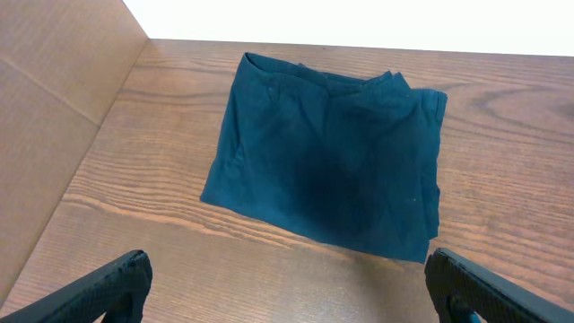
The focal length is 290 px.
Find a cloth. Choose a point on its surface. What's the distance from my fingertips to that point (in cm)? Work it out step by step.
Where the fingertips would meet: at (286, 265), depth ~ 9.5 cm
Cloth: at (324, 170), depth ~ 37.6 cm
Forward = object depth - fingertip depth = 37.6 - 9.5 = 28.1 cm
Right of the fingertips ~ 4.6 cm
Down from the fingertips ~ -2.3 cm
Total distance = sqrt(forward**2 + right**2 + down**2) = sqrt(28.1**2 + 4.6**2 + (-2.3)**2) = 28.6 cm
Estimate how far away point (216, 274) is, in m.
0.373
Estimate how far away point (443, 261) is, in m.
0.086
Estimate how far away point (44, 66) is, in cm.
40.2
